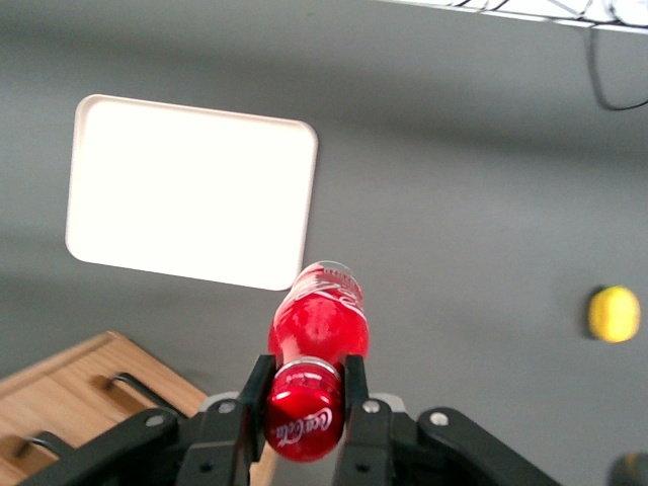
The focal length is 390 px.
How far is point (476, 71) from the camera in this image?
59.0cm

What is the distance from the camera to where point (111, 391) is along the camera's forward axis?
0.536 m

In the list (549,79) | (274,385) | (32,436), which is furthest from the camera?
(549,79)

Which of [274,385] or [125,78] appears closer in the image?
[274,385]

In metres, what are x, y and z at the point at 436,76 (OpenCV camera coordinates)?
(0.165, -0.255, 0.592)

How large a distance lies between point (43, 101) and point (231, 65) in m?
0.304

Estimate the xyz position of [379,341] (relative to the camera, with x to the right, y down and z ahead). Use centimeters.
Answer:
(8.2, 15.9, 63.1)

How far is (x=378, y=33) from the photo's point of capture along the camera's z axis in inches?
23.15

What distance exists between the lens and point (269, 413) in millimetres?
120

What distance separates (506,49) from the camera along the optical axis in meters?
0.587

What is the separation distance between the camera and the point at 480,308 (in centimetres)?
62.3

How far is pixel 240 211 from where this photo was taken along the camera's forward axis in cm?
61.7

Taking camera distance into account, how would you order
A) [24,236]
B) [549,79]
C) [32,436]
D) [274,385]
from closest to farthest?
1. [274,385]
2. [32,436]
3. [549,79]
4. [24,236]

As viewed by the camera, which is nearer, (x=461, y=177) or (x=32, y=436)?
(x=32, y=436)

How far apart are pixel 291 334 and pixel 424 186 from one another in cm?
49.3

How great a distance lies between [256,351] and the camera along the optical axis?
639mm

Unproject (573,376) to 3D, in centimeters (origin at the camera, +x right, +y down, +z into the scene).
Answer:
(39.9, 21.6, 62.9)

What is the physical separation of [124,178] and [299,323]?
1.858ft

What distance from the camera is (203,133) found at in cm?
60.7

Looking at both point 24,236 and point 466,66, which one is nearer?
point 466,66

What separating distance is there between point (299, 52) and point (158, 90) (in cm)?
22.6

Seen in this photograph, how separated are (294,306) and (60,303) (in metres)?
0.634

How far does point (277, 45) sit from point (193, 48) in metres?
0.130
